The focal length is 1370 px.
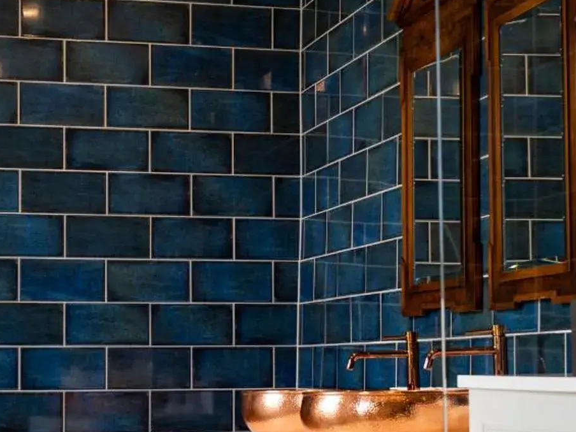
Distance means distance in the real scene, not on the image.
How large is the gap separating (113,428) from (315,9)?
177cm

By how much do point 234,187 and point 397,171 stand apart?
3.43 meters

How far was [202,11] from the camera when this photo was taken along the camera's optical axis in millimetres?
5384

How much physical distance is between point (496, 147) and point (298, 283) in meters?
3.98

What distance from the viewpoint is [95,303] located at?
16.9 feet

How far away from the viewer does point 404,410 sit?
311cm

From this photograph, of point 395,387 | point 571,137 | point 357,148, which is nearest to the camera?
point 571,137

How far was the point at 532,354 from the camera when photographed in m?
1.29

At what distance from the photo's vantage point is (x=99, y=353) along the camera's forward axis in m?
5.13

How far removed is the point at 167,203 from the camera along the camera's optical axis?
528 cm

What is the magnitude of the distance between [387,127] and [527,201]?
2.63ft

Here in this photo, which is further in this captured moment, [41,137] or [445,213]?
[41,137]

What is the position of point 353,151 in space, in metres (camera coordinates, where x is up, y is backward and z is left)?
(0.12, -2.65, -0.13)

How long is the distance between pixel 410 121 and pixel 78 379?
144 inches

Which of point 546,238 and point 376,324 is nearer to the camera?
point 546,238

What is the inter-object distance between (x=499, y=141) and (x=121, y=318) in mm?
3895

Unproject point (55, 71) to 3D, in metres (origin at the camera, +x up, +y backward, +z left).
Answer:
(0.54, -5.20, 0.88)

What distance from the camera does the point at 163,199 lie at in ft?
17.3

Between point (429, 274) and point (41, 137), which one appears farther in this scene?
point (41, 137)

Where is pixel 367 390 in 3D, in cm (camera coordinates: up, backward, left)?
(-43, -333, -19)

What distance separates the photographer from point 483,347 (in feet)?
4.56

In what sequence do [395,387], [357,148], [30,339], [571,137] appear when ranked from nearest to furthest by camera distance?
[571,137]
[357,148]
[395,387]
[30,339]

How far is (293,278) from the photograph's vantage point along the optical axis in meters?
5.37
